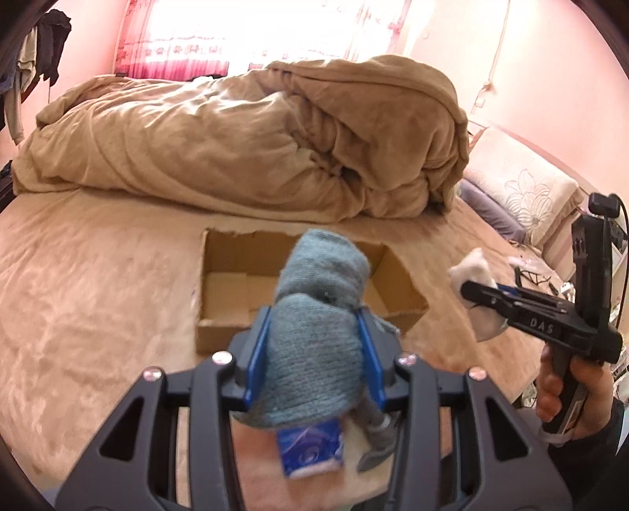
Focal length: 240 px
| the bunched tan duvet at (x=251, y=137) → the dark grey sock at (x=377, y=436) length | 44.0cm |
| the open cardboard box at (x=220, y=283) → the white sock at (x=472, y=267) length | 27.8cm |
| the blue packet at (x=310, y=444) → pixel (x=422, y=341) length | 21.8cm |
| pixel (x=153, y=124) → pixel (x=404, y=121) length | 44.7cm |
